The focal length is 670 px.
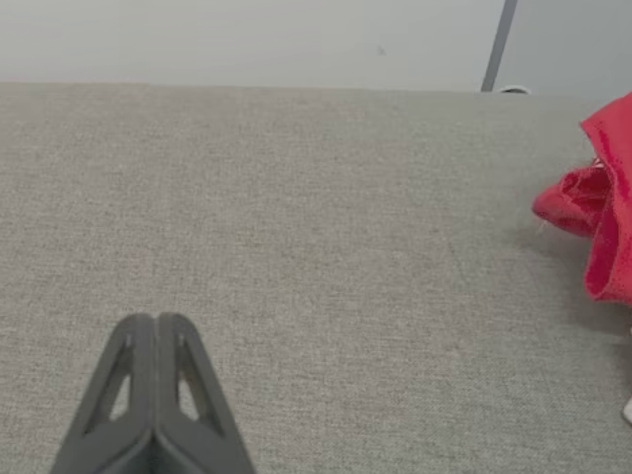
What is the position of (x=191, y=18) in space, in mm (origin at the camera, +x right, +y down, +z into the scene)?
(-117, -209, 621)

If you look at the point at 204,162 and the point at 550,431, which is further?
the point at 204,162

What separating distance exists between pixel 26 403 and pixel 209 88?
0.921ft

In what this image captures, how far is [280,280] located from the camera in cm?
28.7

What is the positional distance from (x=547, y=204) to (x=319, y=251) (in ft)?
0.305

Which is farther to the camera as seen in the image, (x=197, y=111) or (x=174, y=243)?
(x=197, y=111)

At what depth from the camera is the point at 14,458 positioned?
206mm

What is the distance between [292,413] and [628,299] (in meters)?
0.124

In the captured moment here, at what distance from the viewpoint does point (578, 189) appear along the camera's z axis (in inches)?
11.82

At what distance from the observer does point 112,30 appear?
61.8 cm

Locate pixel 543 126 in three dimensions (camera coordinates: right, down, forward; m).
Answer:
(0.131, -0.067, 0.439)

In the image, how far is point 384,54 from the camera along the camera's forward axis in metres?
0.665

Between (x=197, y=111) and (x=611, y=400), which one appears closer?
(x=611, y=400)

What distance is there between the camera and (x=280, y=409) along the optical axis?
0.237 meters

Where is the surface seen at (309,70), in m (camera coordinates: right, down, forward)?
(-0.007, -0.163, 0.667)

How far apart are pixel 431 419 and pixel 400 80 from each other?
0.490m

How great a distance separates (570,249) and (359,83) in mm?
392

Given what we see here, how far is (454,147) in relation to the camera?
40.4cm

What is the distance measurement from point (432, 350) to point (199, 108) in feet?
0.738

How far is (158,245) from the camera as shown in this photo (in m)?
0.293

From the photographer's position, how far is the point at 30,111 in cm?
39.4
